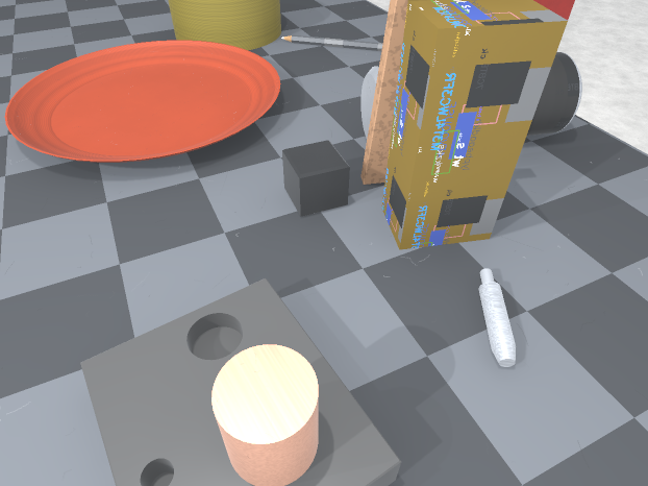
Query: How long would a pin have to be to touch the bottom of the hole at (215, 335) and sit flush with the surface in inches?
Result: ~0.4 inches.
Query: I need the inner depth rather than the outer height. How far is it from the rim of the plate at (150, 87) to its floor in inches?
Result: ~0.5 inches.
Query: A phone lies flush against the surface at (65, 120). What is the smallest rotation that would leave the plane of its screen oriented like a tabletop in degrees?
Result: ~0°.
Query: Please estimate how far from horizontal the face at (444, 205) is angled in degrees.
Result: ~90°.
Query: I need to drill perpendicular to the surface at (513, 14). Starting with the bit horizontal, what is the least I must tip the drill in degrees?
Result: ~90°.
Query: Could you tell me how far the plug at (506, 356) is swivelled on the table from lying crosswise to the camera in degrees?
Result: ~85°.
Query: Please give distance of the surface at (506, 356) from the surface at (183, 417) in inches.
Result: ~5.0 inches.
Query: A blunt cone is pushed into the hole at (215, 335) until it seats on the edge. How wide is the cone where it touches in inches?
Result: ~0.9 inches.
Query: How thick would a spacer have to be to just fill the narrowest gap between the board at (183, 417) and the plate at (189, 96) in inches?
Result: ~4.6 inches.
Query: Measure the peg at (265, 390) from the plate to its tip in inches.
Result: ~1.3 inches.
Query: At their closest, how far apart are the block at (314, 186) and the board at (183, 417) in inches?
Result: ~2.4 inches.
